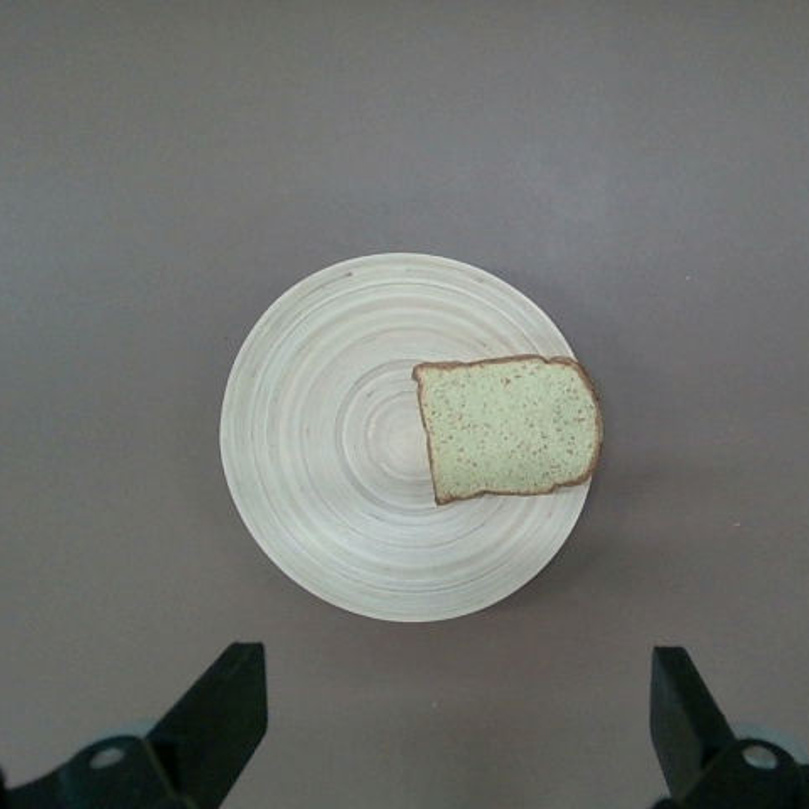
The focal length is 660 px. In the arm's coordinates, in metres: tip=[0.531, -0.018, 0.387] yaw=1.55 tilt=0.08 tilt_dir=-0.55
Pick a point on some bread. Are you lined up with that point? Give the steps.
Bread: at (509, 422)
Where the gripper would land: (507, 421)
Error right in the image ~ 0.001 m
Error up in the image ~ -0.001 m
Image right, in the arm's axes = (cos(yaw), sin(yaw)) = (cos(1.55), sin(1.55)) = (0.021, 1.000)
Image up, in the arm's axes = (-sin(yaw), cos(yaw)) = (-1.000, 0.021)
Move = error right * image right + error up * image up = 0.001 * (0.021, 1.000) + (-0.001) * (-1.000, 0.021) = (0.001, 0.001) m
New position = tip + move = (0.531, -0.018) + (0.001, 0.001) = (0.532, -0.017) m
Distance to move = sqrt(0.001**2 + 0.001**2) = 0.001 m
Lined up (within 0.02 m)? 0.001 < 0.02, so yes
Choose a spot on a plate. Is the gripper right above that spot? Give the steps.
Plate: at (322, 439)
Where the gripper would land: (507, 421)
Error right in the image ~ -0.157 m
Error up in the image ~ -0.018 m
Image right, in the arm's axes = (cos(yaw), sin(yaw)) = (cos(1.55), sin(1.55)) = (0.021, 1.000)
Image up, in the arm's axes = (-sin(yaw), cos(yaw)) = (-1.000, 0.021)
Move = error right * image right + error up * image up = -0.157 * (0.021, 1.000) + (-0.018) * (-1.000, 0.021) = (0.015, -0.157) m
New position = tip + move = (0.531, -0.018) + (0.015, -0.157) = (0.546, -0.175) m
Distance to move = sqrt(0.015**2 + (-0.157)**2) = 0.158 m
Lined up (within 0.02 m)? 0.158 >= 0.02, so no
